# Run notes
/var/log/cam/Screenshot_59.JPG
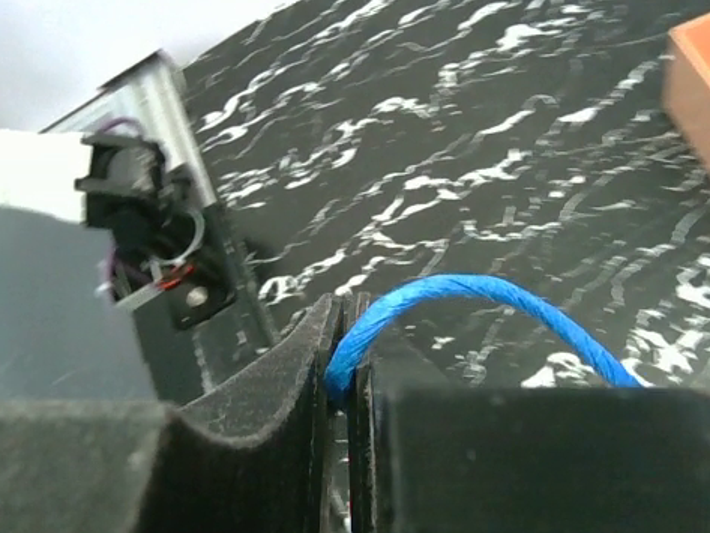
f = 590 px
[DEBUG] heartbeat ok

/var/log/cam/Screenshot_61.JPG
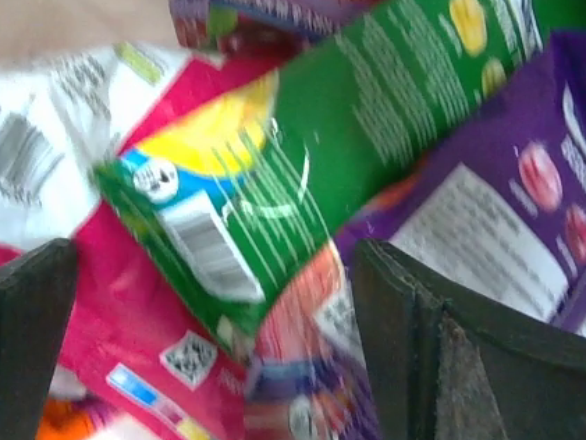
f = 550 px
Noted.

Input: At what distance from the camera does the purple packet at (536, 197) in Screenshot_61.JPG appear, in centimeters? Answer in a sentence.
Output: The distance between the lens and the purple packet at (536, 197) in Screenshot_61.JPG is 15.9cm.
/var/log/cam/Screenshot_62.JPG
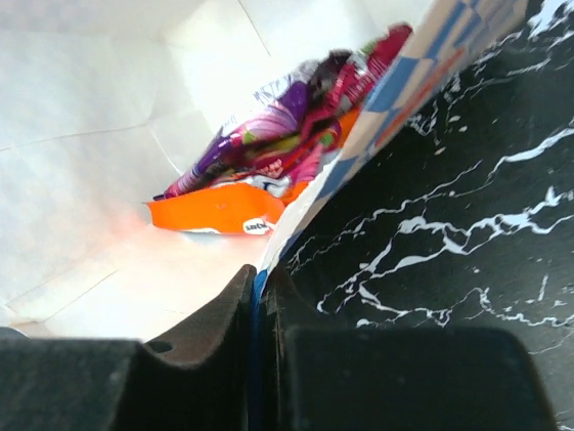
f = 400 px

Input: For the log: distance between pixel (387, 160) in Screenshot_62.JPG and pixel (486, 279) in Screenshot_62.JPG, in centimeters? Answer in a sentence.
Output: The real-world distance between pixel (387, 160) in Screenshot_62.JPG and pixel (486, 279) in Screenshot_62.JPG is approximately 12.2cm.
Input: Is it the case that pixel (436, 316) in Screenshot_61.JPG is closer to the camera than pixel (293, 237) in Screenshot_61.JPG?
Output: Yep.
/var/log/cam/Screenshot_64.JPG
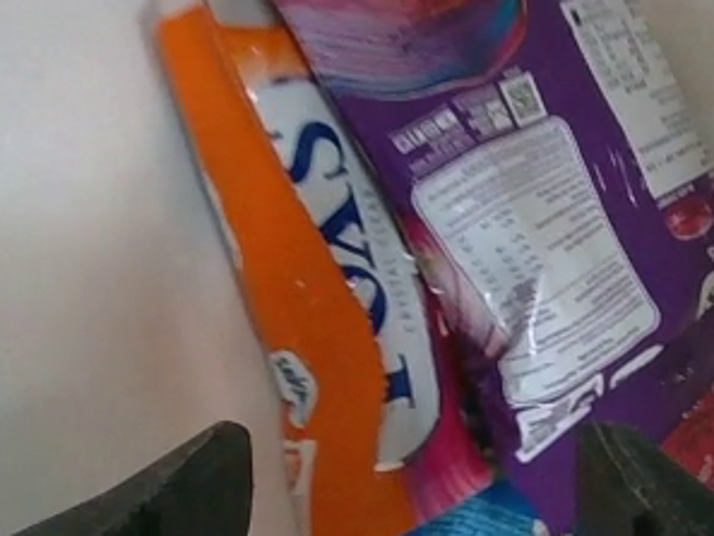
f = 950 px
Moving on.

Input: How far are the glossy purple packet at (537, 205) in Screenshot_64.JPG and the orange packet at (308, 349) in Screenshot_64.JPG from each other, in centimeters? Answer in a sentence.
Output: Taking depth into account, the glossy purple packet at (537, 205) in Screenshot_64.JPG and the orange packet at (308, 349) in Screenshot_64.JPG are 7.1cm apart.
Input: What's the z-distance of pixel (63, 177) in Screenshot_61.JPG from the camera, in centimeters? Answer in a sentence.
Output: Judging by eye, pixel (63, 177) in Screenshot_61.JPG is 13.9cm from the camera.
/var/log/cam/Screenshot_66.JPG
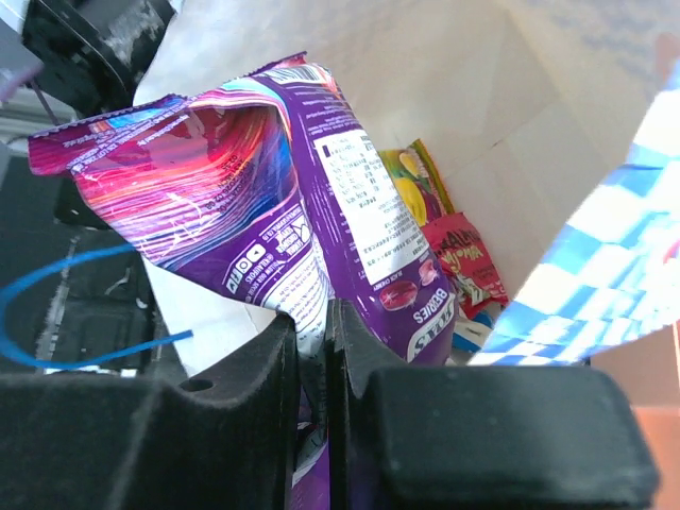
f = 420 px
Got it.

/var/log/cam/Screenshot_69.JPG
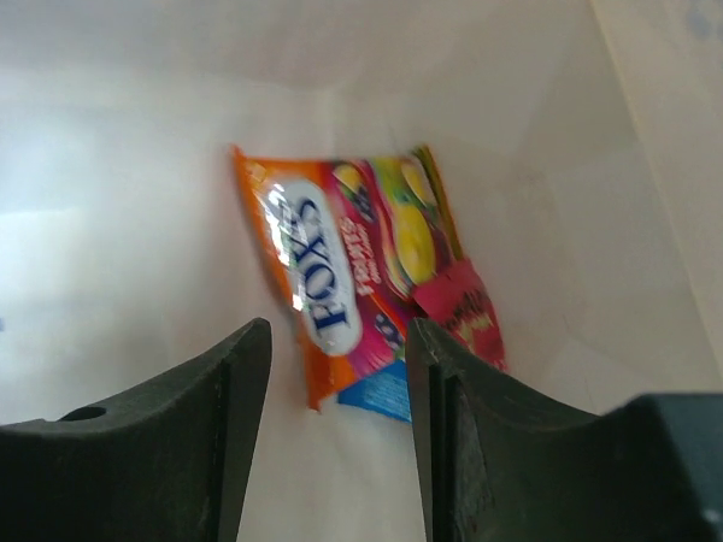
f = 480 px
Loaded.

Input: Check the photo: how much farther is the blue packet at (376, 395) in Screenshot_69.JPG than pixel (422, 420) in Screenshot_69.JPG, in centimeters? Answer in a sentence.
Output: Relative to the camera, the blue packet at (376, 395) in Screenshot_69.JPG is deeper than pixel (422, 420) in Screenshot_69.JPG by 14.5cm.
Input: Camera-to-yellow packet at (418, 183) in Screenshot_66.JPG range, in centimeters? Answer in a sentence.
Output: The distance between the lens and the yellow packet at (418, 183) in Screenshot_66.JPG is 39.5cm.
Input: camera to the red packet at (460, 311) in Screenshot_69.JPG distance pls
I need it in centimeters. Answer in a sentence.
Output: The red packet at (460, 311) in Screenshot_69.JPG sits 30.4cm from the camera.
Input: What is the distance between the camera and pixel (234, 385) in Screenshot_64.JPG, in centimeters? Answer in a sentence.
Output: The depth of pixel (234, 385) in Screenshot_64.JPG is 23.8cm.
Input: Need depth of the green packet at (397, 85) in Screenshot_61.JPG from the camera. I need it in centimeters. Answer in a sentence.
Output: The depth of the green packet at (397, 85) in Screenshot_61.JPG is 15.9cm.
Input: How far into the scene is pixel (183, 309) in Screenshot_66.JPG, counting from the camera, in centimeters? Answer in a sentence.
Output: From the lens, pixel (183, 309) in Screenshot_66.JPG is about 26.7cm away.
